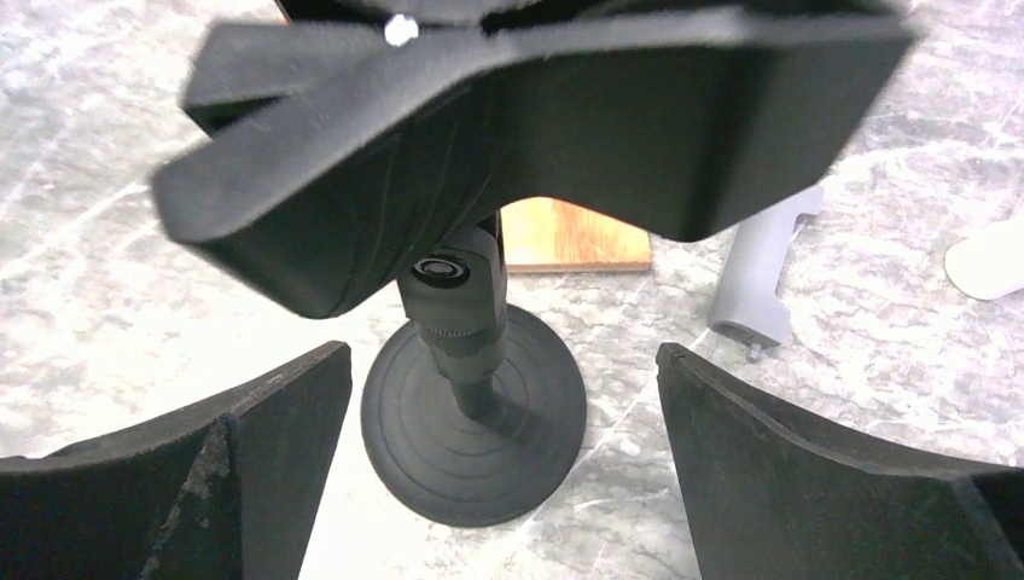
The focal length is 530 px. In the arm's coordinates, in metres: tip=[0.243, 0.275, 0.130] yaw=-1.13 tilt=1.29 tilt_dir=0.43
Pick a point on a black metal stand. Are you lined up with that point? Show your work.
Black metal stand: pixel (475, 395)
Where the gripper would land if lowered vertically: (501, 353)
Offset right in the picture ~ -0.012 m
Offset up in the picture ~ 0.002 m
Picture right, in the arm's axes = (cos(yaw), sin(yaw)) = (cos(-1.13), sin(-1.13)) = (0.427, -0.904)
Picture up, in the arm's axes = (-sin(yaw), cos(yaw)) = (0.904, 0.427)
Move = offset right * picture right + offset up * picture up = -0.012 * (0.427, -0.904) + 0.002 * (0.904, 0.427) = (-0.003, 0.012) m
Goal = tip + move = (0.243, 0.275) + (-0.003, 0.012) = (0.240, 0.287) m
Distance to move = sqrt((-0.003)**2 + 0.012**2) = 0.012 m
Lined up (within 0.02 m)? 0.012 < 0.02, so yes
